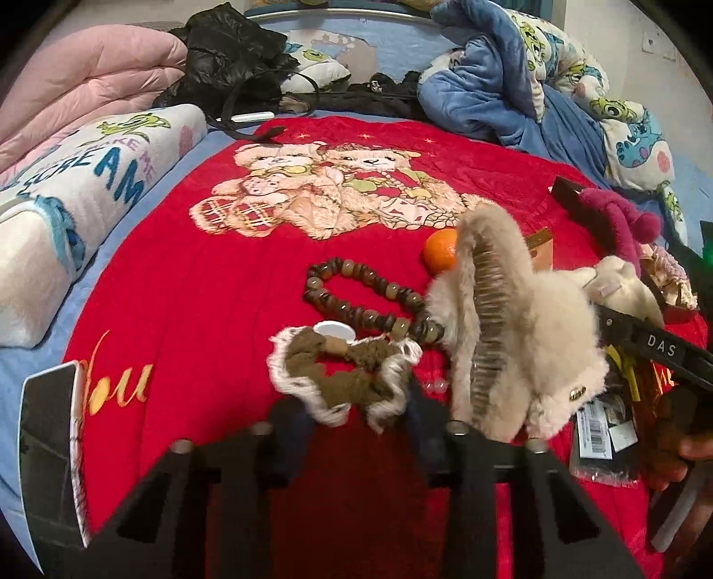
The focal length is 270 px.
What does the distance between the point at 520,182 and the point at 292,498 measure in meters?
0.528

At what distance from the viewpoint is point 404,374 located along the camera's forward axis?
11.3 centimetres

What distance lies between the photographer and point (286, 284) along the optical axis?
6.46 inches

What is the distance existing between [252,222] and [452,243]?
0.156 metres

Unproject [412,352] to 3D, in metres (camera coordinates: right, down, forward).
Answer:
(0.027, 0.023, 0.127)

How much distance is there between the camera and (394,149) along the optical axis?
406mm

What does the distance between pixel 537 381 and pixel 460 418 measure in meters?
0.037

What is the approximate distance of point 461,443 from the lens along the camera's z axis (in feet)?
0.232

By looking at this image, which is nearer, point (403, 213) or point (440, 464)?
point (440, 464)

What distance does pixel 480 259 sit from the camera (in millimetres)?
115

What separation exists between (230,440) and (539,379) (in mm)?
116

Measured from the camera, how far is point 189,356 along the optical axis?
0.121m

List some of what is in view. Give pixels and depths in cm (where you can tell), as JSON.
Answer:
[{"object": "black bag", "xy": [231, 58]}, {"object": "phone", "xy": [48, 449]}, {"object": "brown bead bracelet", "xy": [356, 296]}, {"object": "orange", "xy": [439, 255], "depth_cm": 17.1}]

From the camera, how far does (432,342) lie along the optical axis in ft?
0.446

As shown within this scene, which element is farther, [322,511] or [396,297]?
[396,297]

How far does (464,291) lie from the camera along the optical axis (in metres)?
0.121

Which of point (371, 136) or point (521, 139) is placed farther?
point (521, 139)

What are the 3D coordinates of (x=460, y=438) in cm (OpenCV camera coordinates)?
(3.2, 4.2, 7.4)
